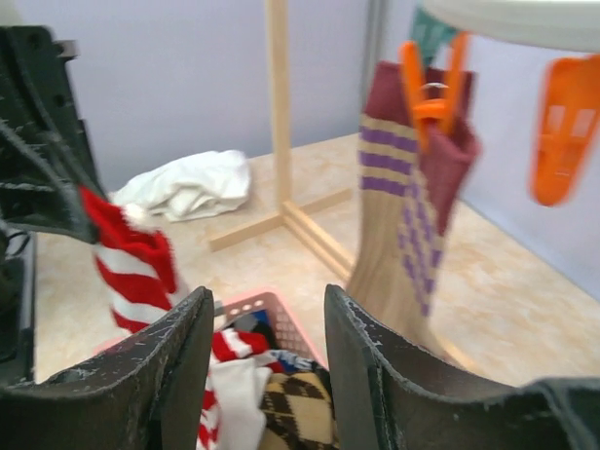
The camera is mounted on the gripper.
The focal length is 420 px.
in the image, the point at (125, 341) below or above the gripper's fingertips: below
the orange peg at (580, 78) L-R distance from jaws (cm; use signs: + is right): +11.2
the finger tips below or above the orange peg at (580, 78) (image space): below
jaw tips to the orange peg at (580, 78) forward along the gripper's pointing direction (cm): 5.9
